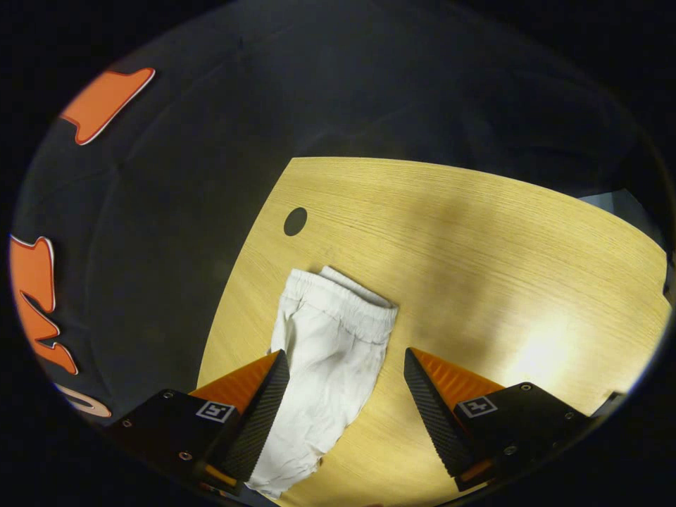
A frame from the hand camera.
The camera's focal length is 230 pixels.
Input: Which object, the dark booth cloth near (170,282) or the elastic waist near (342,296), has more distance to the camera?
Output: I think the dark booth cloth.
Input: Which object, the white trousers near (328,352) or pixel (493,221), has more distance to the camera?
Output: I think the white trousers near (328,352).
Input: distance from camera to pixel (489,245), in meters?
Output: Maybe 0.178 m.
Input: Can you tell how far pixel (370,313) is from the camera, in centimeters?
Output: 22.0 cm, roughly.
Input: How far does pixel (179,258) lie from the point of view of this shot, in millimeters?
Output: It's roughly 373 mm from the lens.
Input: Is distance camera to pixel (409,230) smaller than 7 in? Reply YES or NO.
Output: NO
